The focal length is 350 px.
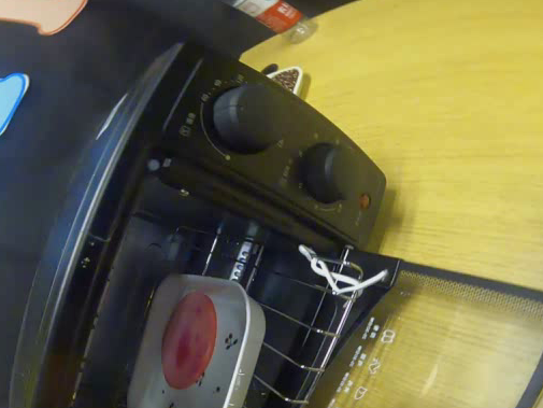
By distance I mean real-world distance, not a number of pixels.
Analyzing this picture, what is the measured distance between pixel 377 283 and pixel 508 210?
10.3cm

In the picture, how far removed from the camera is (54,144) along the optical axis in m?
0.527

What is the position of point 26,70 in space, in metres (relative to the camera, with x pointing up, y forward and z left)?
(0.330, 0.503, 0.426)

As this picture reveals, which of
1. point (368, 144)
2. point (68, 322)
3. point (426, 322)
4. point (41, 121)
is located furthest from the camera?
point (41, 121)

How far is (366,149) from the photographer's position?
300 millimetres

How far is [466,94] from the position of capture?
0.246 meters

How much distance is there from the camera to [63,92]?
542mm

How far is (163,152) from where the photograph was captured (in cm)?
14.6

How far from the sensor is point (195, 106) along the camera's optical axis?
0.151 m

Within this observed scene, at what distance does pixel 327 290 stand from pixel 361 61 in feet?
1.015

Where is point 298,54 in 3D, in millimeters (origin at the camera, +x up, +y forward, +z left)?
(260, 483, -47)

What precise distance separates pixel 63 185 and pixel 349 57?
0.489 m

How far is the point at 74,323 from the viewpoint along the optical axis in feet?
0.385

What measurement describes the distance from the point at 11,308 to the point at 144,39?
0.650 metres

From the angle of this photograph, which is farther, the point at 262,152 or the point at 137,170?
the point at 262,152

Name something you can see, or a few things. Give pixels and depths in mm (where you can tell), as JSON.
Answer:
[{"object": "knobs", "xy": [247, 116], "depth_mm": 155}, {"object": "wire rack", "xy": [294, 353]}, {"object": "wooden table", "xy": [525, 138]}, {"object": "pale tray", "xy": [202, 397], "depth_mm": 165}, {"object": "oven", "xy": [170, 245], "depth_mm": 365}]

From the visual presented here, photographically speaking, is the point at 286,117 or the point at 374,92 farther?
the point at 374,92

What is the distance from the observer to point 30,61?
50.8 centimetres
